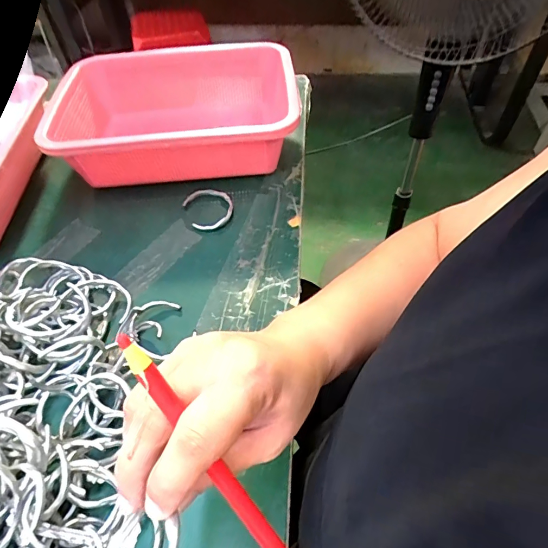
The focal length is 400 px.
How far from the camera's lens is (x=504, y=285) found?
7.28 inches

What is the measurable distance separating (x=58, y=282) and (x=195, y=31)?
1.271 meters

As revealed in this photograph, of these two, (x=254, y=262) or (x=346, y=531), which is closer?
(x=346, y=531)

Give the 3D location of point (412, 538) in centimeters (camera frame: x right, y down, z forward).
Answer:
(5.3, 10.1, 15.3)

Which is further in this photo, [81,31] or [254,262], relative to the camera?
[81,31]

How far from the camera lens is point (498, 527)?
12.9 centimetres

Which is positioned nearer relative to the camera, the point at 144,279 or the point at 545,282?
the point at 545,282

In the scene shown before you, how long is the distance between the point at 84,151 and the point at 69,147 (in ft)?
0.048

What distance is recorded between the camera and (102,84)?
0.563m

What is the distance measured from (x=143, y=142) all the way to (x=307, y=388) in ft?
1.137

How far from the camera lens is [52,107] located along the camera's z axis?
0.477 meters

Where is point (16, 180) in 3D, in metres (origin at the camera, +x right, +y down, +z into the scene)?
(-0.319, -0.116, 0.497)

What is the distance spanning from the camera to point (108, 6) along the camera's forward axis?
1504mm

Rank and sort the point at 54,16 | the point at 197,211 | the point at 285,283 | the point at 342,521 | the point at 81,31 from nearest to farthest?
the point at 342,521, the point at 285,283, the point at 197,211, the point at 54,16, the point at 81,31

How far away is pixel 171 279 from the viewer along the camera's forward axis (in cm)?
42.4

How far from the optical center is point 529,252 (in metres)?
0.182

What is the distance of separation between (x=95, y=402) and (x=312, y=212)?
124.3 centimetres

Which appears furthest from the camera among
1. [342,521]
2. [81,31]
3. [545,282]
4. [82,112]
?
[81,31]

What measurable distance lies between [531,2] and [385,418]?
0.552 metres

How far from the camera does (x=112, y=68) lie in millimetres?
558

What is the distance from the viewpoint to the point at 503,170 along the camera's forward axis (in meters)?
1.686

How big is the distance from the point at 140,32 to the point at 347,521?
183.3 centimetres

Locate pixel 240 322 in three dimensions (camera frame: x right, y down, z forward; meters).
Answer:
(-0.032, 0.047, 0.386)
